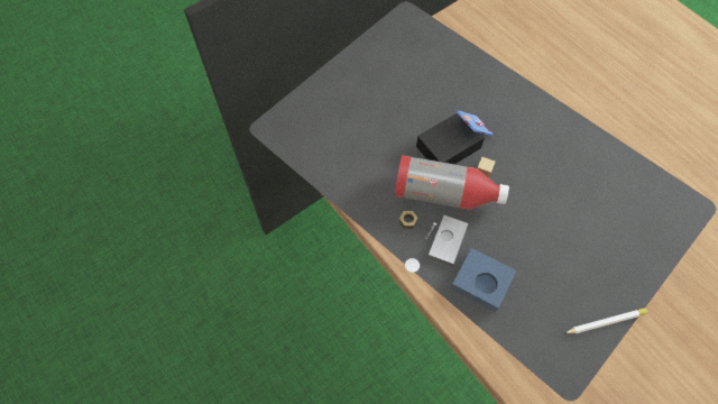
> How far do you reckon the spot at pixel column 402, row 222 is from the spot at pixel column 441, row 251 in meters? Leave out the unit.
0.078
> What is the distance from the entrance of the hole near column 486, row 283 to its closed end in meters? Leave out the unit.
0.011
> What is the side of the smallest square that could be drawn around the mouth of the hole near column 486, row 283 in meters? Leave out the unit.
0.034
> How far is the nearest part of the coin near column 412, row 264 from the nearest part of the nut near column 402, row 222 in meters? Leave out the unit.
0.052
